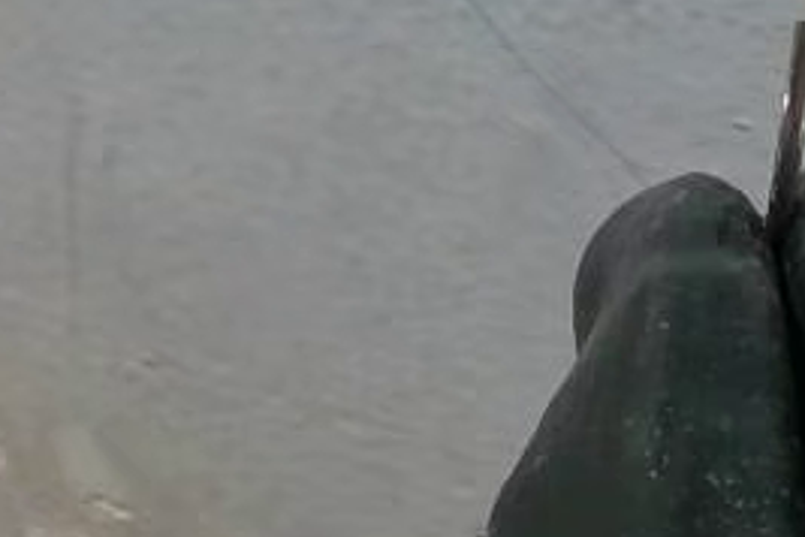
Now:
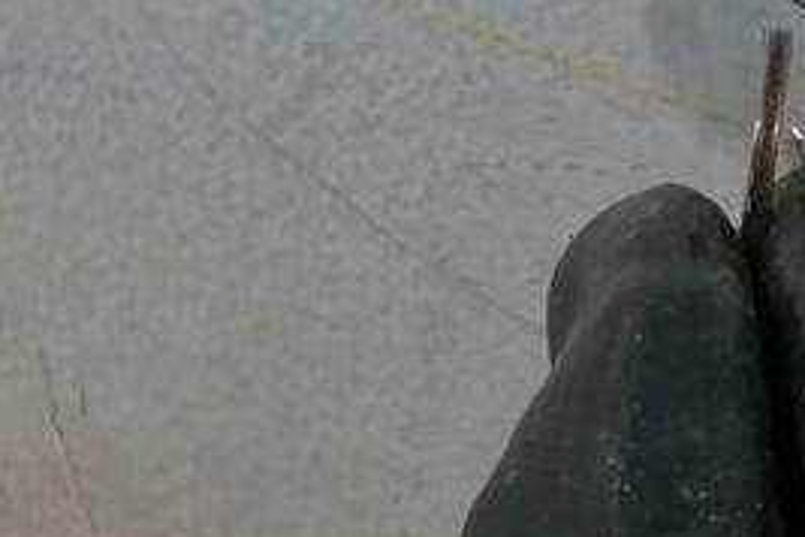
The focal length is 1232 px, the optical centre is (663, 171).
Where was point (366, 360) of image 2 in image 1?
[444, 172]
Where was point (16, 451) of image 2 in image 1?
[10, 193]
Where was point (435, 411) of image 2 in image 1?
[502, 236]
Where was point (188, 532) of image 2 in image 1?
[182, 310]
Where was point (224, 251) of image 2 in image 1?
[324, 35]
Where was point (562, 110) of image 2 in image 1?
out of view
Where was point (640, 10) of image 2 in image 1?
out of view
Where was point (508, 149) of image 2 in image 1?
out of view
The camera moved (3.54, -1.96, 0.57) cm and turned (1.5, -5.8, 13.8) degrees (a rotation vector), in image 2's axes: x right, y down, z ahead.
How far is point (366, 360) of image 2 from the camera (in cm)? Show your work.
In image 1: (444, 172)
Lens distortion: small
Corrected for the turn = (444, 172) rotated by (-1.5, 5.8, -13.8) degrees = (580, 241)
Disparity in x = 580 - 366 = 214 px
Pixels from centre = 580 - 663 = -83 px
Depth = (focal length * move right - pixels from centre * move ahead) / disparity = (1232 * 3.54 - (-83) * 0.57) / 214 = (4361.28 - (-47.31)) / 214 = 4408.59 / 214 = 20.6 cm
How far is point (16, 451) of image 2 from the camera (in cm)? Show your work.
In image 1: (10, 193)
Lens distortion: small
Corrected for the turn = (10, 193) rotated by (-1.5, 5.8, -13.8) degrees = (186, 357)
Disparity in x = 186 - 16 = 170 px
Pixels from centre = 186 - 663 = -477 px
Depth = (focal length * move right - pixels from centre * move ahead) / disparity = (1232 * 3.54 - (-477) * 0.57) / 170 = (4361.28 - (-271.89)) / 170 = 4633.17 / 170 = 27.3 cm
